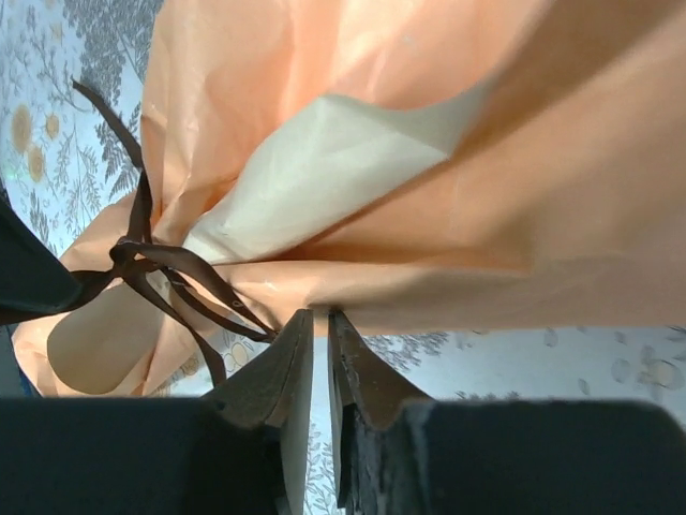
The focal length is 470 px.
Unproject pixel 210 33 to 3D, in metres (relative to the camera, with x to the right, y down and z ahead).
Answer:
(-0.047, -0.080, 0.163)

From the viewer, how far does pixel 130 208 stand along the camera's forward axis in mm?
213

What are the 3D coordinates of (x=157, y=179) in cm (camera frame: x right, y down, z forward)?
(-7.9, -3.3, 19.4)

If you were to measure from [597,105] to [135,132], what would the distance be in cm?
25.1

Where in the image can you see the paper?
(464, 161)

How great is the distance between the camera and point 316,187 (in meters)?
0.13

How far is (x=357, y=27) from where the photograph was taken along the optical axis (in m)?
0.14

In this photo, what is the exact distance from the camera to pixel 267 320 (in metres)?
0.17

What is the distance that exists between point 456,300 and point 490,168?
4.2 cm

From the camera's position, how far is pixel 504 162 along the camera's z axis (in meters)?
0.14

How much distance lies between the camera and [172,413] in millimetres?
34

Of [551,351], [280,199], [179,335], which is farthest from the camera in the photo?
[179,335]

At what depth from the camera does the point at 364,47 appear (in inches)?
5.73

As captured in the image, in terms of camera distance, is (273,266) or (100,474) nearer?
(100,474)

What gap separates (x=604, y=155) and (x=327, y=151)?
7.9cm

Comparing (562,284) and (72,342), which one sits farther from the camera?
(72,342)

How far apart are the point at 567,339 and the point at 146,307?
0.562 ft

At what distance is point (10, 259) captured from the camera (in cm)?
14.7
